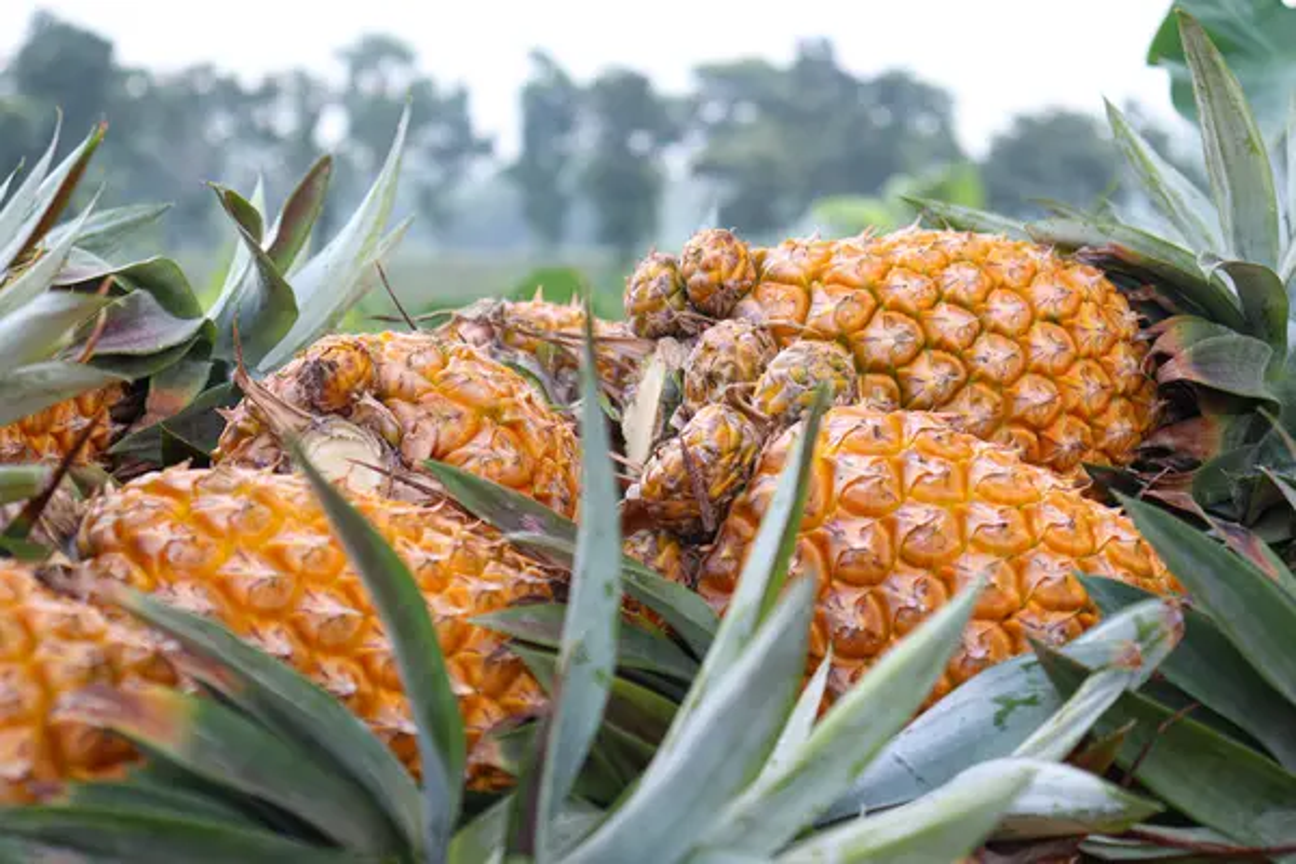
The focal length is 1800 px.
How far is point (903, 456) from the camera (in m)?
0.596
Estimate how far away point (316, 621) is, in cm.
51.7
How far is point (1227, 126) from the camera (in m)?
0.706
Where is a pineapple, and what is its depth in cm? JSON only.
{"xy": [957, 333], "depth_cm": 71.2}
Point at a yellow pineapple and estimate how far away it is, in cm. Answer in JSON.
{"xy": [932, 541], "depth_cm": 57.9}
